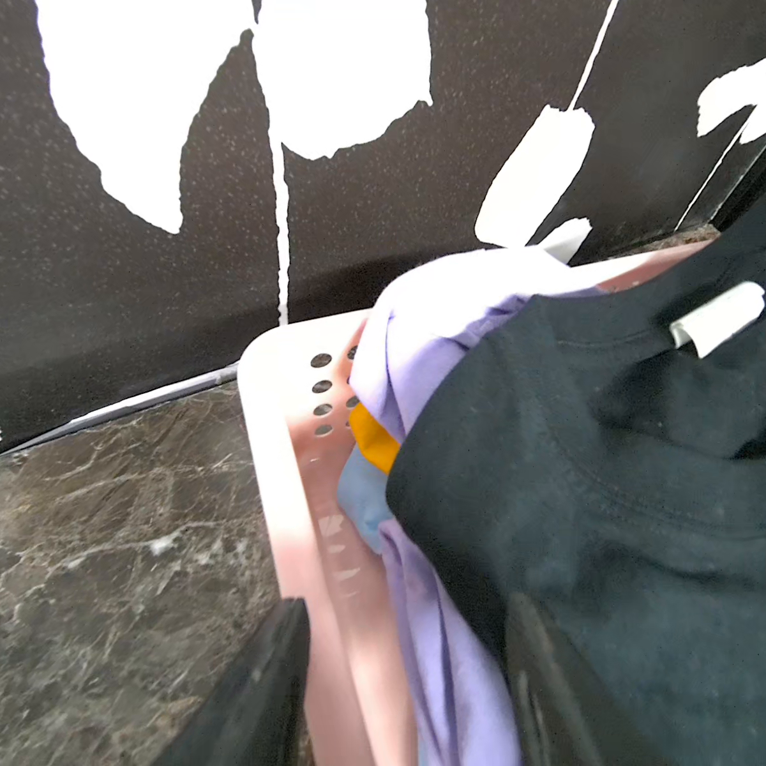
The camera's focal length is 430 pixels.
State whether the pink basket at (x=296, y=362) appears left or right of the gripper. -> left
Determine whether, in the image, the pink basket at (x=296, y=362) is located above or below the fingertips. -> above
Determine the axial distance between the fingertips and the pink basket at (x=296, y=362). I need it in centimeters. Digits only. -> 8.2
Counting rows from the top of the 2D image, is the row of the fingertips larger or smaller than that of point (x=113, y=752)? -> smaller
